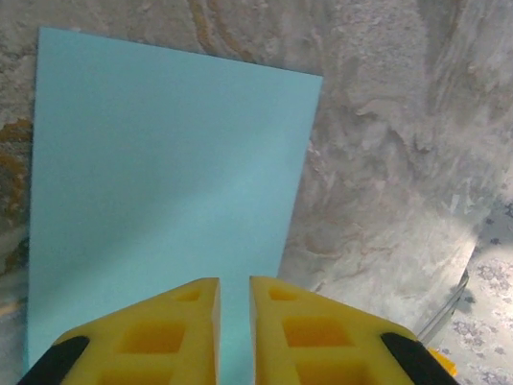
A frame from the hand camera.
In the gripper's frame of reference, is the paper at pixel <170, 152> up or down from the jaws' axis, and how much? 0.028 m up
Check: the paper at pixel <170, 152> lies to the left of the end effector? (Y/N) Y
